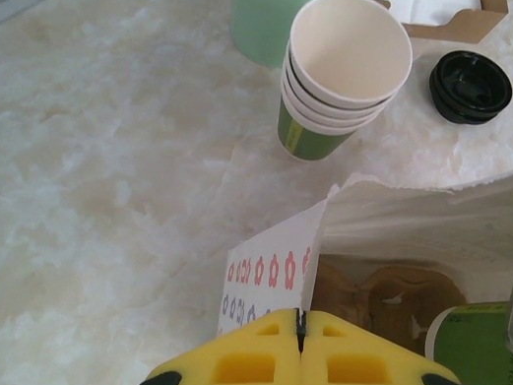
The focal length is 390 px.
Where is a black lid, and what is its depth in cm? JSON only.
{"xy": [470, 88], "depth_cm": 44.8}
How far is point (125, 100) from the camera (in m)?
0.390
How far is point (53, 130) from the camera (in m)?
0.369
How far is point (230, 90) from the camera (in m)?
0.415
